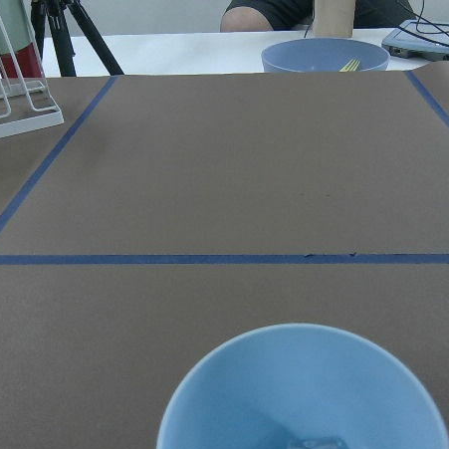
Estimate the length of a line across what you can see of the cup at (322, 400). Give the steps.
Actual size: about 8.1 cm
Opposite edges: (170, 400), (433, 400)
Apparent size = 433 - 170 = 263 px
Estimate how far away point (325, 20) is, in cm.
112.9
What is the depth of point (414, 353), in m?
0.252
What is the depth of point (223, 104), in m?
0.552
